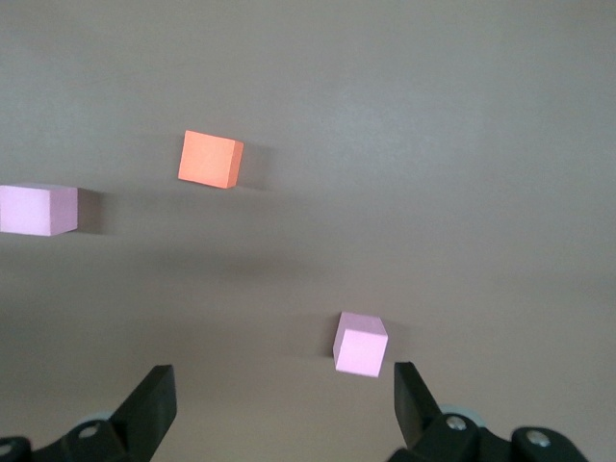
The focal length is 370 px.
### Does the orange block @ (210, 161) lie closer than 22 cm to the tips of the claw?
no

### tool tip to the pink block @ (360, 344), distance please
(Unit: centimetres)
35.8 cm

